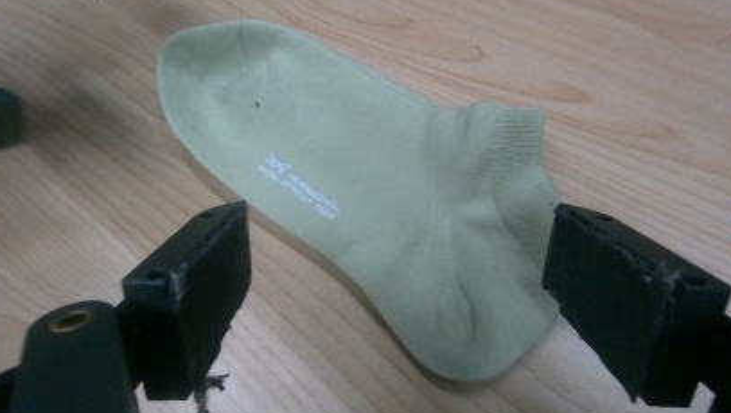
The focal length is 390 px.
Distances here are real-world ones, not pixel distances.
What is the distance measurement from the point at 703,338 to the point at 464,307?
0.077m

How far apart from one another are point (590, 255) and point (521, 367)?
65 mm

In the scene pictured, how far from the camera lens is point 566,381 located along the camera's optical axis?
127 mm

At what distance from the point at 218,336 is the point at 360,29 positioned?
0.573ft

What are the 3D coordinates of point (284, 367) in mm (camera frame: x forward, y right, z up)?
(138, -29, -58)

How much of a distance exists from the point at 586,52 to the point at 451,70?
61mm

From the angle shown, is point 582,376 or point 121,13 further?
point 121,13

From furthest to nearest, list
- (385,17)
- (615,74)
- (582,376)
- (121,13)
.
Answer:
(121,13) → (385,17) → (615,74) → (582,376)

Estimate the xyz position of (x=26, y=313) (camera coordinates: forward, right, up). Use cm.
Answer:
(15.5, -13.8, -4.4)

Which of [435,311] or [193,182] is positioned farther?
[193,182]

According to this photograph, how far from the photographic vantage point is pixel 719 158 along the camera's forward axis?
0.500 ft

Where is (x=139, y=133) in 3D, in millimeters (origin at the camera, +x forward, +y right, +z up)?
(192, -113, 36)

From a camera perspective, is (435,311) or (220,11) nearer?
(435,311)

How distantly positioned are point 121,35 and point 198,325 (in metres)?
0.227

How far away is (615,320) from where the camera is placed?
0.248 feet

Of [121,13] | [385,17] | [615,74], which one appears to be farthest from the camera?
[121,13]

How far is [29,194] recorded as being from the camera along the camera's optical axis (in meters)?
0.183

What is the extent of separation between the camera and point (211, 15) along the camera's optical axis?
0.731 ft

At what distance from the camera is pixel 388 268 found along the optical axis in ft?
0.484

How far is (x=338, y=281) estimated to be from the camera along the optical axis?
150 millimetres

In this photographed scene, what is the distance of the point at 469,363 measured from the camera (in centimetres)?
13.0

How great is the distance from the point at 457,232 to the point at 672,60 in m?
0.127

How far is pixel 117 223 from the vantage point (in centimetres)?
17.1
